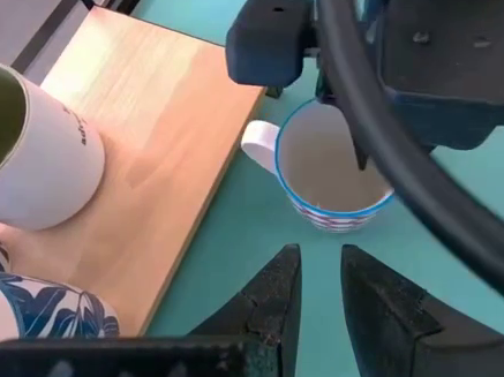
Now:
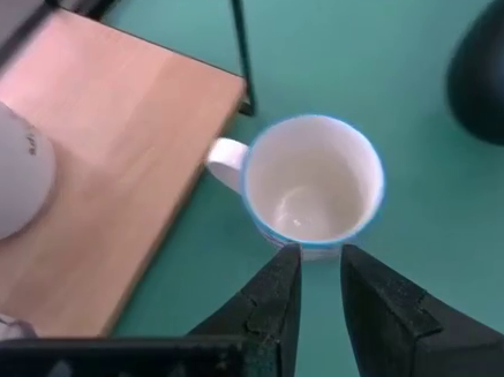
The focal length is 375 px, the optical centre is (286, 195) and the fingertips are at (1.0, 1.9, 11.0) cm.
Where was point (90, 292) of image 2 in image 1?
[142, 266]
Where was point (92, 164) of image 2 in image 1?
[136, 150]
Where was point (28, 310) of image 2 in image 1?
[90, 283]
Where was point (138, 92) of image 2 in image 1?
[173, 82]
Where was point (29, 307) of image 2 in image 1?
[91, 280]
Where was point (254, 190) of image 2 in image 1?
[285, 168]
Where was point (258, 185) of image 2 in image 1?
[288, 164]
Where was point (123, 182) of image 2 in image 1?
[165, 166]
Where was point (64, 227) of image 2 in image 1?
[115, 208]
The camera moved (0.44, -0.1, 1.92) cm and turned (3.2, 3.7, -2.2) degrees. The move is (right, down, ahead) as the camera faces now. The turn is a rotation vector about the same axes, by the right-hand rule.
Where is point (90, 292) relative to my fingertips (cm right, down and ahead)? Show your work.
Same point in image 1: (142, 266)
Lens distortion: small, but the parallax is too slight for a reliable depth
Estimated depth ≈ 25.8 cm
Right of the camera ≈ -13.7 cm
Down from the camera ≈ 6.8 cm
Offset = (right, down, depth) − fingertips = (-13.7, 6.8, 25.8) − (1.0, 1.9, 11.0) = (-14.7, 4.9, 14.8) cm
Between the fingers? no
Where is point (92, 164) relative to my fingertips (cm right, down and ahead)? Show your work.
Same point in image 1: (136, 150)
Lens distortion: small
With the camera's turn undone = (136, 150) rotated by (-3.2, -3.7, 2.2) degrees = (110, 164)
Shift in x = 110 − 92 = 18 px
Pixels from centre = 110 − 286 = -176 px
Depth = (focal length × move right − pixels from centre × move ahead) / shift = (375 × 0.44 − (-176) × 1.92) / 18 = (165 − (-337.92)) / 18 = 502.92 / 18 = 27.9 cm
Right of the camera ≈ -14.6 cm
Down from the camera ≈ -2.3 cm
Offset = (right, down, depth) − fingertips = (-14.6, -2.3, 27.9) − (1.0, 1.9, 11.0) = (-15.6, -4.2, 16.9) cm
Between the fingers? no
